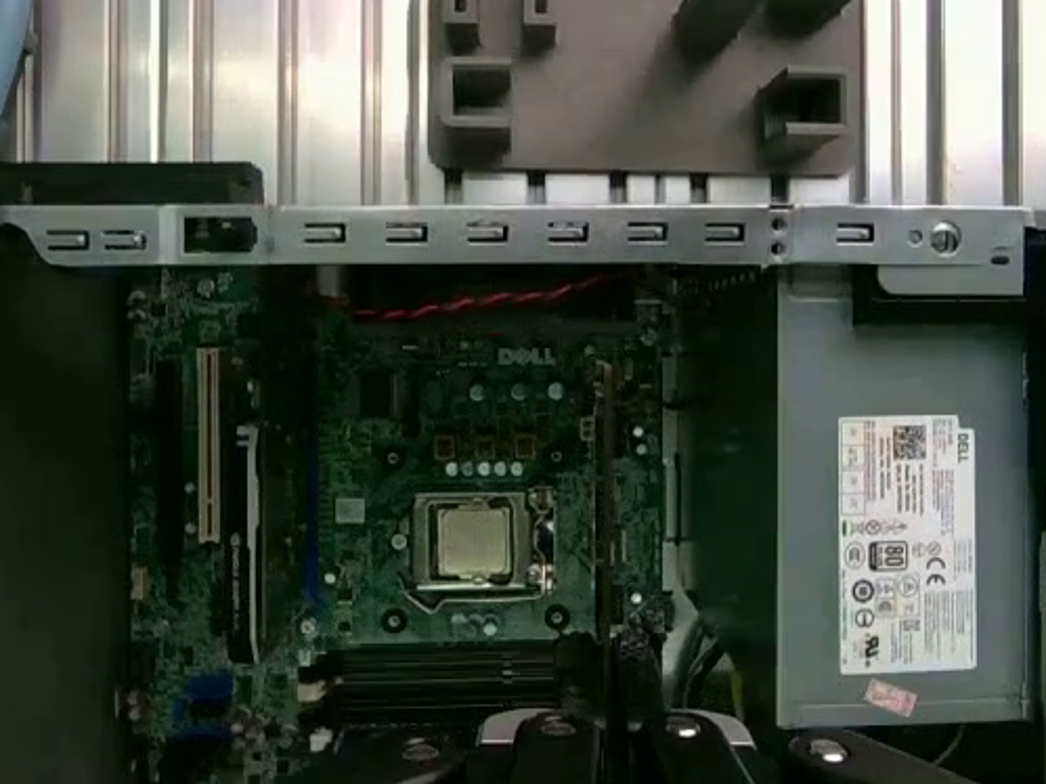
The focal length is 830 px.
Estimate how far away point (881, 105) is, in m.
0.408
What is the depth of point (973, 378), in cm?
25.1
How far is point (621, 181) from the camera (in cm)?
40.4
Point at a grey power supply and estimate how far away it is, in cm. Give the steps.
Pixel: (900, 499)
Edges: (856, 319), (870, 724)
Span in the image = √((870 − 856)² + (724 − 319)²) = 405 px
Real span ≈ 12.2 cm
Depth = focal length × real span / span in the image = 830 × 12.2 / 405 = 25.0 cm
